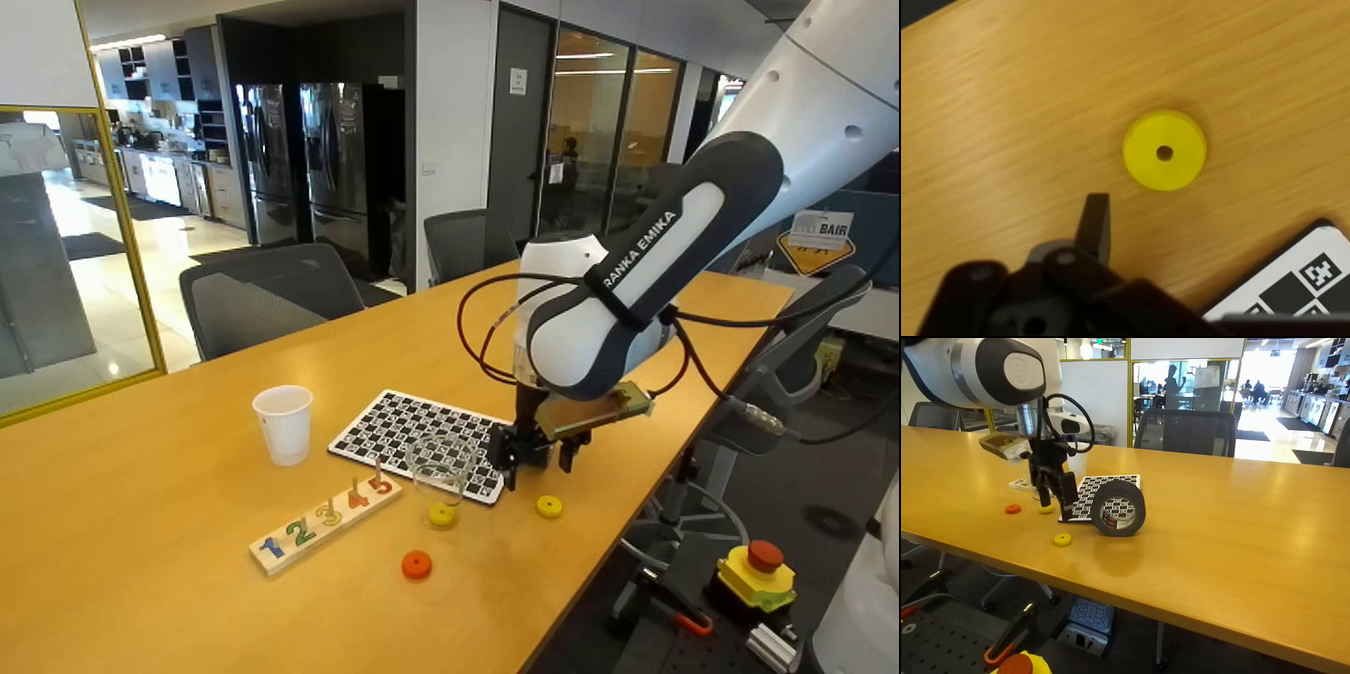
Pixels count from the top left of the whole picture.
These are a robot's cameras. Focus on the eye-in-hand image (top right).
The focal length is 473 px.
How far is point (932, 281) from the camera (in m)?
0.242
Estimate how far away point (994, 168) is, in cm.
22.2
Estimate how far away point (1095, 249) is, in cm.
12.4
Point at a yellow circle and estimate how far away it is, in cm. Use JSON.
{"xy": [1148, 150], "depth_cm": 20.4}
